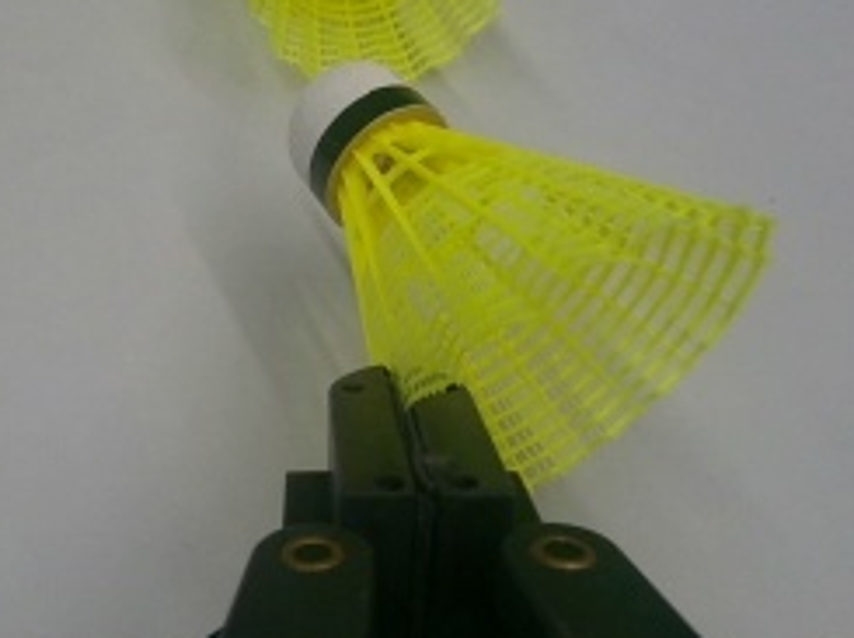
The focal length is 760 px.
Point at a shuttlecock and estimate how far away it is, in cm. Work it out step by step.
Location: (388, 12)
Endpoints: (259, 20), (489, 20)
Size in pixels = 489 − 259 = 230 px
Real size ≈ 6.0 cm
Distance = focal length × real size ÷ size in pixels = 760 × 6.0 ÷ 230 = 19.8 cm
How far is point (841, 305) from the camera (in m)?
0.181
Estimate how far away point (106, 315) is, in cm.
15.4
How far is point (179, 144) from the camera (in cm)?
17.6
